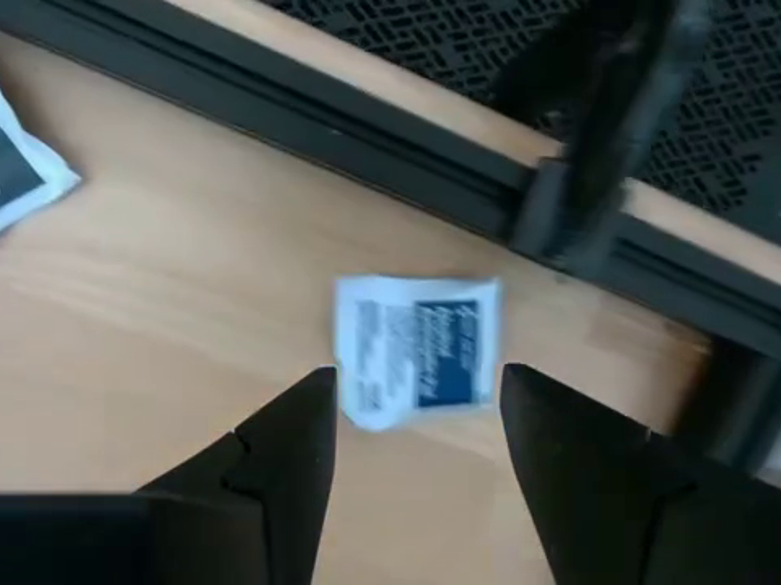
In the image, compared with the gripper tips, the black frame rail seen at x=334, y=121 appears higher.
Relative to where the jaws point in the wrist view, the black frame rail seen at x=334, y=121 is 50 millimetres up.
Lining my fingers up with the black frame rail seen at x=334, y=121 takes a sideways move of 19 millimetres left.
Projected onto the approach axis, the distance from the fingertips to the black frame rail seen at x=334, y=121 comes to 50 millimetres.
